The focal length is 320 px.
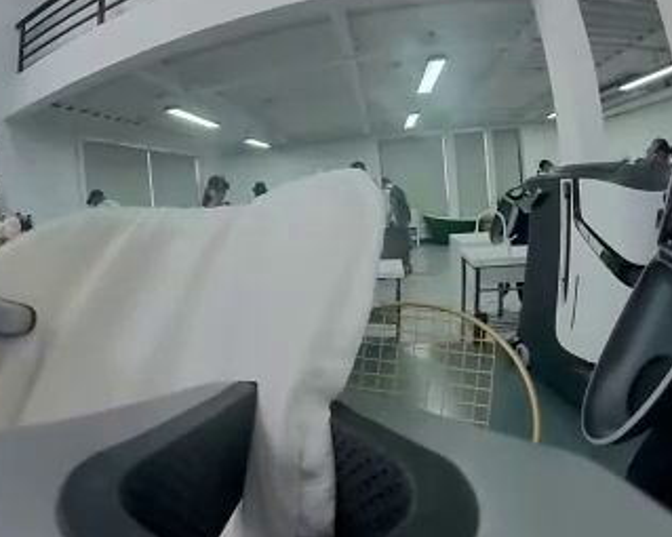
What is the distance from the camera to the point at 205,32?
1860mm

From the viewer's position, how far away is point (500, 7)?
2.215m

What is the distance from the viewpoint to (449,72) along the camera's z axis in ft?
12.616

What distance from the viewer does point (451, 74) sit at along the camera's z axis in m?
3.929

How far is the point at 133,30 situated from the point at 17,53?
7.761 feet

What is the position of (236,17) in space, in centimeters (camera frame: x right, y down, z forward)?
(-63.4, -174.6, 175.9)

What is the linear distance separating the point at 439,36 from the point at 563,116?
180.8cm

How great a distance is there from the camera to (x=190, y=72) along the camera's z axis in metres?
2.986

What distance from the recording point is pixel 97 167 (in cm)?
398.6

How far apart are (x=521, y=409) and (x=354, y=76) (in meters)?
3.684

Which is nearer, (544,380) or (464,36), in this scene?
(544,380)

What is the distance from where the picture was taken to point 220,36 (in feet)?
6.456

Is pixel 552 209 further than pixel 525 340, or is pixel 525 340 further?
pixel 525 340

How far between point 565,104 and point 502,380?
1.682m

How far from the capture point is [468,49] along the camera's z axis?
10.256 ft

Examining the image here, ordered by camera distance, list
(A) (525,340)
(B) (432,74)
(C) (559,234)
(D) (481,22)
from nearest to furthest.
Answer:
(C) (559,234) → (A) (525,340) → (D) (481,22) → (B) (432,74)

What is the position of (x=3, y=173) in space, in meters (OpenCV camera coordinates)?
(-3.876, -1.036, 2.435)

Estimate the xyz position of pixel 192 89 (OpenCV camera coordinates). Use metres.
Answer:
(-1.712, -2.203, 3.294)

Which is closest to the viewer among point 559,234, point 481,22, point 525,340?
point 559,234

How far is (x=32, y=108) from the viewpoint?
231.2 centimetres

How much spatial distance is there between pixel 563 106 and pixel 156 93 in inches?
171.03

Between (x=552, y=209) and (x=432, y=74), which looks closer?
(x=552, y=209)

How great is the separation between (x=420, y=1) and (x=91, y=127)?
4.726m
